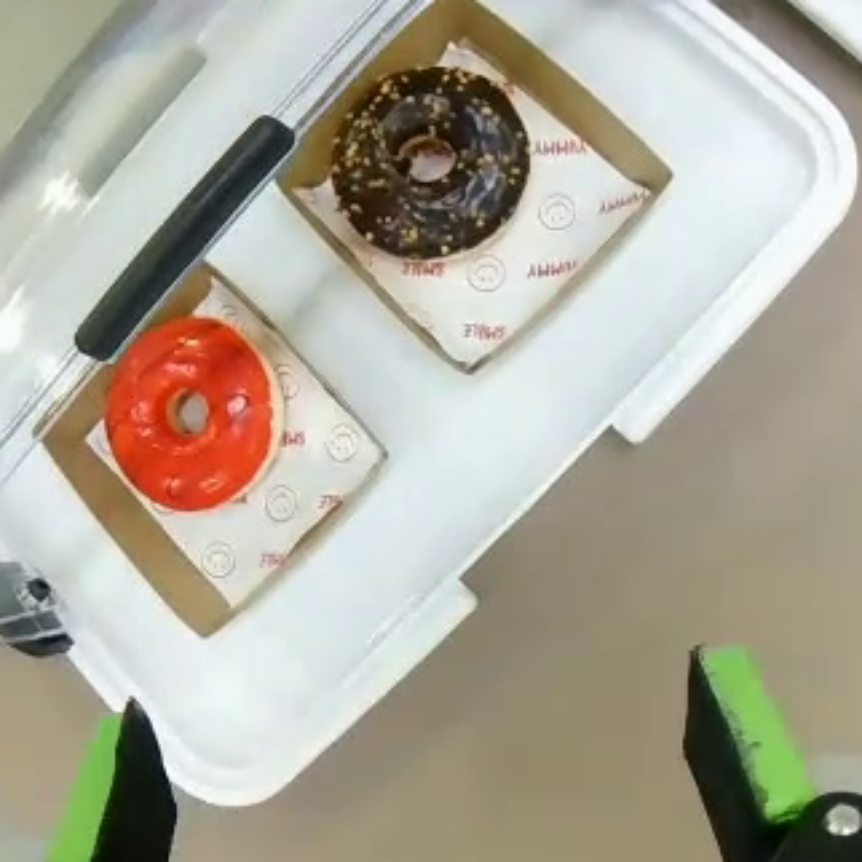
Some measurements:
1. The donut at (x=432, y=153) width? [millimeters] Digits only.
91
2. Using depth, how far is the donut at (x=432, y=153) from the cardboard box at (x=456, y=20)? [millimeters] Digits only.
79
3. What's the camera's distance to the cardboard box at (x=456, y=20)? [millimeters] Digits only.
451
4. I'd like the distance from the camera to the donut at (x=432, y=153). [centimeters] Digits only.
43.5
